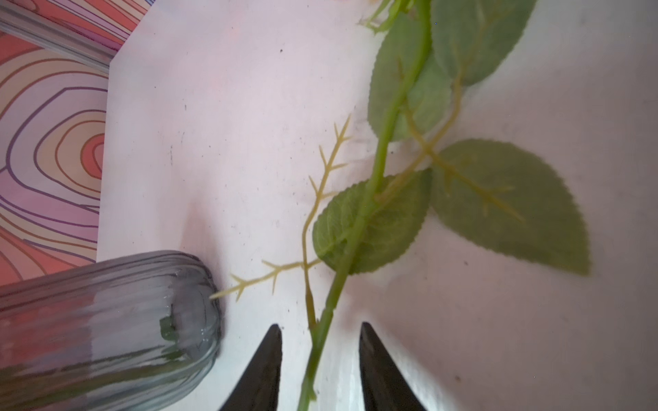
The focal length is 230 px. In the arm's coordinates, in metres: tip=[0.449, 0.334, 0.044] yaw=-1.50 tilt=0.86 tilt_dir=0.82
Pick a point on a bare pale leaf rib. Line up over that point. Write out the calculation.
Bare pale leaf rib: pixel (271, 276)
Where the gripper would land: (343, 318)
Gap right in the picture: about -0.052 m
Gap up in the picture: about 0.014 m
Picture right, in the arm's axes = (cos(yaw), sin(yaw)) = (cos(-1.50), sin(-1.50)) = (0.071, -0.997)
Picture up, in the arm's axes = (-sin(yaw), cos(yaw)) = (0.997, 0.071)
Move = gap right * picture right + gap up * picture up = -0.052 * (0.071, -0.997) + 0.014 * (0.997, 0.071) = (0.010, 0.053) m
Target = tip + move = (0.449, 0.334) + (0.010, 0.053) = (0.459, 0.387) m
Distance to move = sqrt(0.010^2 + 0.053^2) = 0.054 m
Lined up already (within 0.02 m)? 0.054 >= 0.02, so no
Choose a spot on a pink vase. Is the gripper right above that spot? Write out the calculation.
Pink vase: pixel (107, 321)
Where the gripper would land: (343, 318)
Gap right in the picture: about -0.108 m
Gap up in the picture: about -0.005 m
Picture right, in the arm's axes = (cos(yaw), sin(yaw)) = (cos(-1.50), sin(-1.50)) = (0.071, -0.997)
Picture up, in the arm's axes = (-sin(yaw), cos(yaw)) = (0.997, 0.071)
Move = gap right * picture right + gap up * picture up = -0.108 * (0.071, -0.997) + (-0.005) * (0.997, 0.071) = (-0.013, 0.107) m
Target = tip + move = (0.449, 0.334) + (-0.013, 0.107) = (0.436, 0.441) m
Distance to move = sqrt((-0.013)^2 + 0.107^2) = 0.108 m
Lined up (within 0.02 m)? 0.108 >= 0.02, so no
